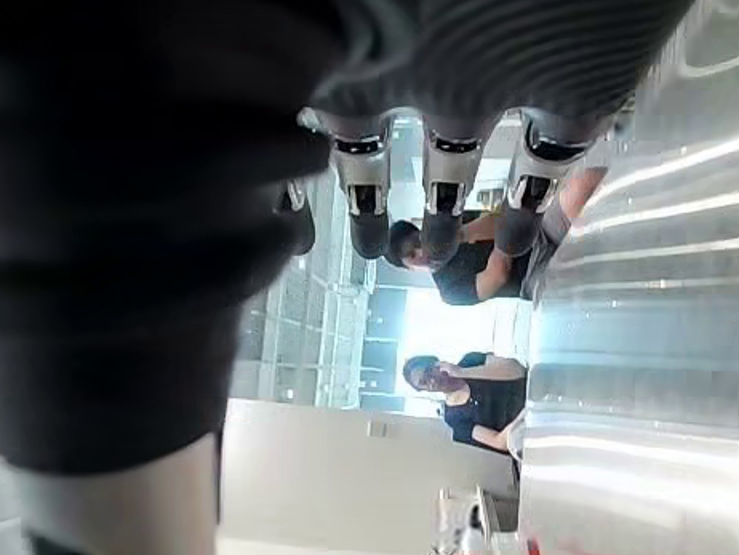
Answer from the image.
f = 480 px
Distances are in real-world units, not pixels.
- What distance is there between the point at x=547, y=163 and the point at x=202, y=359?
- Approximately 120 millimetres
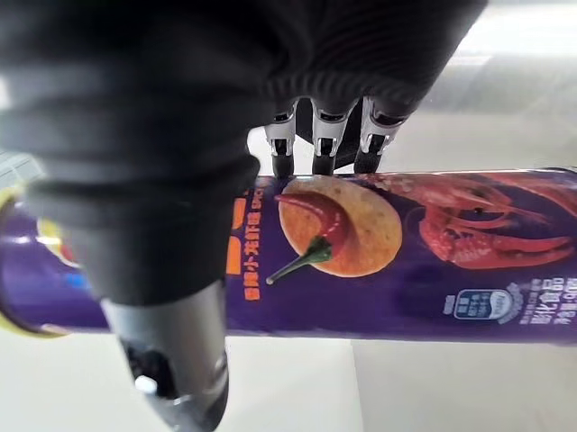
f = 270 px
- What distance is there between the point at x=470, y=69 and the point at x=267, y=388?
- Approximately 478 millimetres
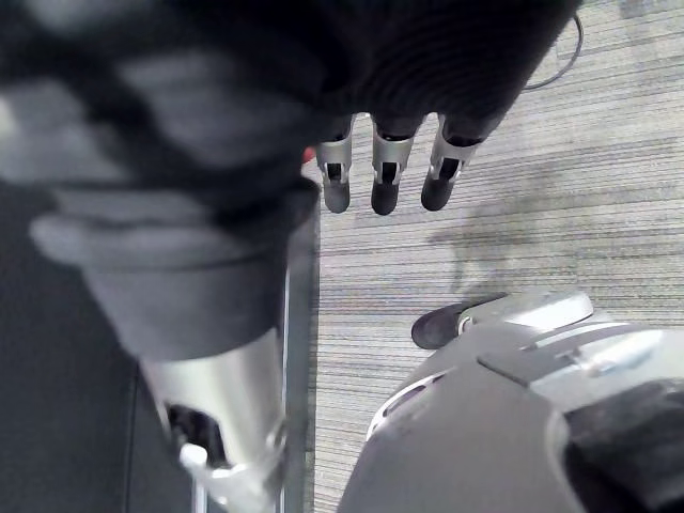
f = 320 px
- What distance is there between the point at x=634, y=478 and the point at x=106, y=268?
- Approximately 143 millimetres
